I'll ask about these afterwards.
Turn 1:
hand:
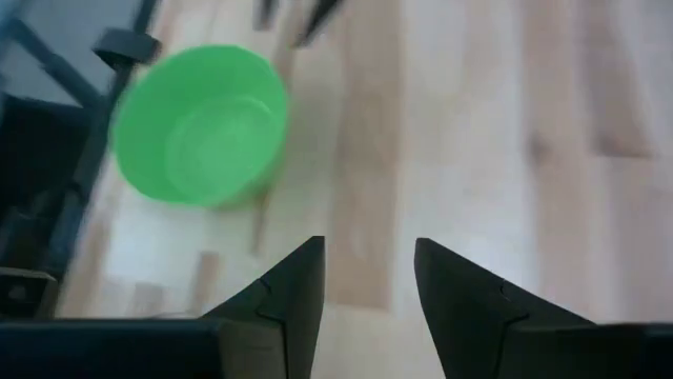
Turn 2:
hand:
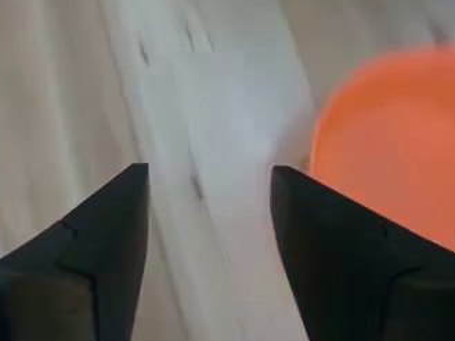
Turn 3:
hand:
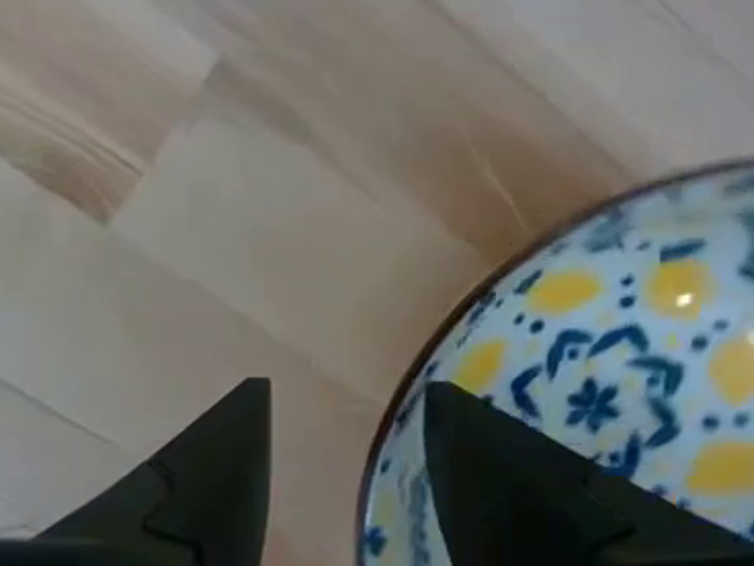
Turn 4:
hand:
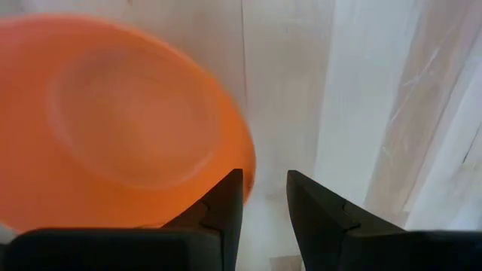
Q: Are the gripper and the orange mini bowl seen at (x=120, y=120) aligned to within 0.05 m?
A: No.
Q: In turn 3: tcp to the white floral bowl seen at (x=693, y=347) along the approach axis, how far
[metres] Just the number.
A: 0.041
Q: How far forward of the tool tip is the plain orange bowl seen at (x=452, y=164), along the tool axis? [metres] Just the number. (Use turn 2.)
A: 0.108
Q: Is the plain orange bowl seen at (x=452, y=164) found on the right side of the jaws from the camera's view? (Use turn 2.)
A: Yes.
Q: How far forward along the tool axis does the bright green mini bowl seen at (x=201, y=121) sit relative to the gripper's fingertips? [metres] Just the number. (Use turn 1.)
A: 0.174
